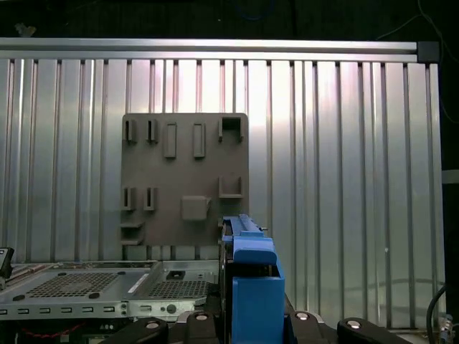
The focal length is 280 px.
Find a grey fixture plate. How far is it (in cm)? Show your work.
Position in the image: (185, 173)
Edge pixels: (184, 113), (184, 244)
Size in the image = 244 − 113 = 131 px
Real size ≈ 21.4 cm
Depth = focal length × real size ÷ size in the image = 280 × 21.4 ÷ 131 = 45.7 cm
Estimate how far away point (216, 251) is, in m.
0.464
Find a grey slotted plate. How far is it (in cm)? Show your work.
Position in the image: (70, 284)
Edge pixels: (36, 286), (111, 283)
Size in the image = √((111 − 36)² + (286 − 283)²) = 75 px
Real size ≈ 8.8 cm
Depth = focal length × real size ÷ size in the image = 280 × 8.8 ÷ 75 = 32.9 cm
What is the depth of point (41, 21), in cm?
126.6
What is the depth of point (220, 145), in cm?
46.6
